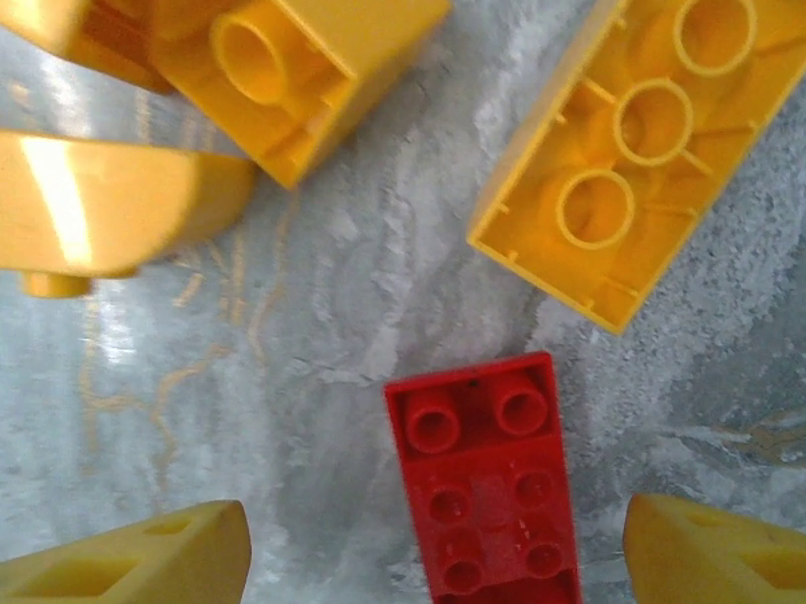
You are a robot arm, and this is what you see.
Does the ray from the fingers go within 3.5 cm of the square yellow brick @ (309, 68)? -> nope
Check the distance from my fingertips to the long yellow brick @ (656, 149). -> About 7.4 cm.
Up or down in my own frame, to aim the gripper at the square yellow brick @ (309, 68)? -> Up.
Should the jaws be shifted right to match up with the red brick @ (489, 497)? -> yep
